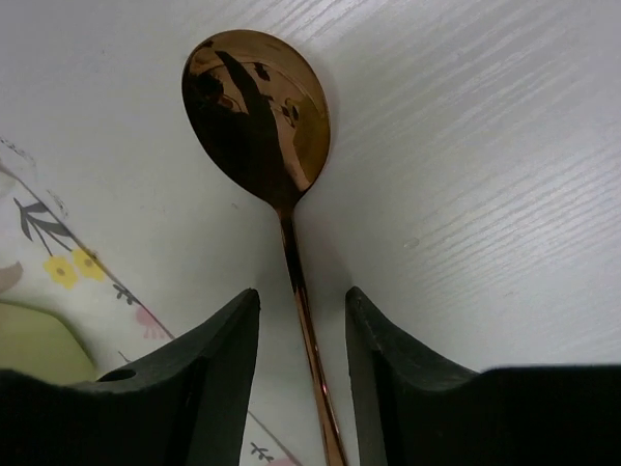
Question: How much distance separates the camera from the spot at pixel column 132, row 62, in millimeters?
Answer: Approx. 126 mm

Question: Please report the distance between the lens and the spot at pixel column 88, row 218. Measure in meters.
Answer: Approx. 0.150 m

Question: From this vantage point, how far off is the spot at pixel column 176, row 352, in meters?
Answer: Approx. 0.088 m

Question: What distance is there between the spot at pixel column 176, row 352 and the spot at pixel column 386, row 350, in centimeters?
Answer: Approx. 4.5 cm

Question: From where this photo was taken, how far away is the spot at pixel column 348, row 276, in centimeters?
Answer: Approx. 14.9 cm

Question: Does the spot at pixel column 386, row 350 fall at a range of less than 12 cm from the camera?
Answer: Yes

